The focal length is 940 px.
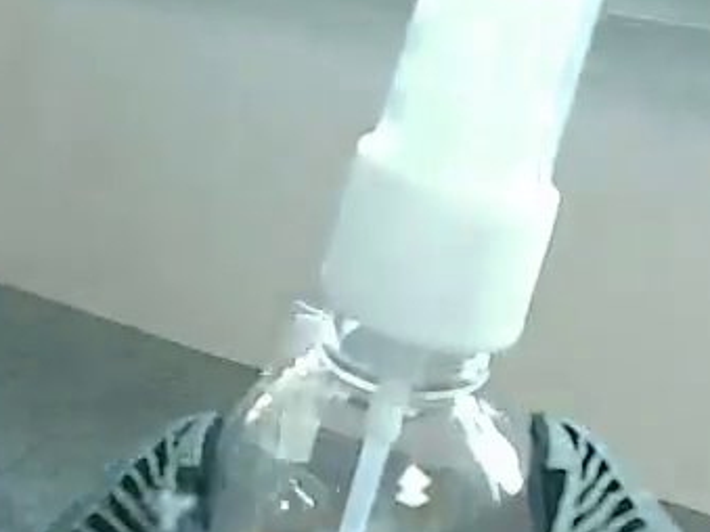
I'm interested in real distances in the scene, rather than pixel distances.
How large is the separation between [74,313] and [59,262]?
38mm

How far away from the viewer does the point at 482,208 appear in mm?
101

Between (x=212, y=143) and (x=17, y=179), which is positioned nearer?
(x=212, y=143)

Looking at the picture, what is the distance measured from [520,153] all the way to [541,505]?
0.139ft

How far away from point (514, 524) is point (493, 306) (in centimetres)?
2.7

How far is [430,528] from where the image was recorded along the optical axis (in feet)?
0.36

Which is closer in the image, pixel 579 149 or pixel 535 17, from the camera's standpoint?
pixel 535 17

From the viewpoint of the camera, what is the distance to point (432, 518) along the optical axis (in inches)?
4.32

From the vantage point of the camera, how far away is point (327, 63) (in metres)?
0.51

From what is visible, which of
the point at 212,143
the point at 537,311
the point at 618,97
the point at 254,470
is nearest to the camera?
the point at 254,470

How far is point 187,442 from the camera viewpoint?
0.12m

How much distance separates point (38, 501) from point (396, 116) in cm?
37.6

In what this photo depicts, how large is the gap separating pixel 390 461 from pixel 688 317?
1.264ft

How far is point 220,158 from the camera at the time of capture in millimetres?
555

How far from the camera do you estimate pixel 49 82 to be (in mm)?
595

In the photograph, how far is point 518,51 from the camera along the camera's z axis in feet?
0.31

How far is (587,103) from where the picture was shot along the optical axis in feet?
1.49

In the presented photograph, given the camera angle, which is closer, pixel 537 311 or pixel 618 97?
pixel 618 97

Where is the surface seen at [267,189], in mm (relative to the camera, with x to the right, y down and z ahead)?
(-51, -44, 547)

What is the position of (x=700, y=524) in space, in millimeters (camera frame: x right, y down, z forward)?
(174, 130, 470)

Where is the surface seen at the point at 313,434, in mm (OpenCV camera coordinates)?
(-5, 20, 113)

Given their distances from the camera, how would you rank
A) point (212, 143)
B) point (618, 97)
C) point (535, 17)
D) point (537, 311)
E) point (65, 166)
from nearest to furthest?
point (535, 17)
point (618, 97)
point (537, 311)
point (212, 143)
point (65, 166)
